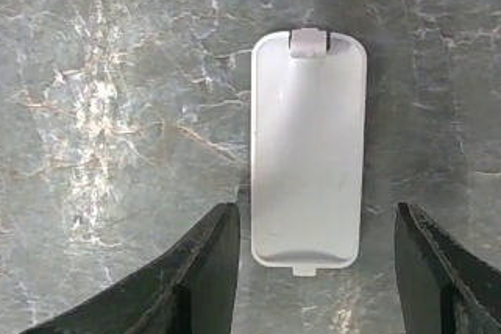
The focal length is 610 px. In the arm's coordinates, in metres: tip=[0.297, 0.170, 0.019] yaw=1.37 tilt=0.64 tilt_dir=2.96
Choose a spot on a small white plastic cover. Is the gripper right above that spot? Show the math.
Small white plastic cover: at (311, 72)
Going straight down, the gripper lands at: (314, 207)
Gap right in the picture ≈ -0.001 m
Gap up in the picture ≈ 0.035 m
Picture right, in the arm's axes = (cos(yaw), sin(yaw)) = (cos(1.37), sin(1.37)) = (0.199, 0.980)
Picture up, in the arm's axes = (-sin(yaw), cos(yaw)) = (-0.980, 0.199)
Move = gap right · picture right + gap up · picture up = -0.001 · (0.199, 0.980) + 0.035 · (-0.980, 0.199) = (-0.034, 0.006) m
New position = tip + move = (0.297, 0.170) + (-0.034, 0.006) = (0.263, 0.176) m
Distance to move = √((-0.034)² + 0.006²) = 0.035 m
Lined up (within 0.02 m)? 0.035 ≥ 0.02, so no
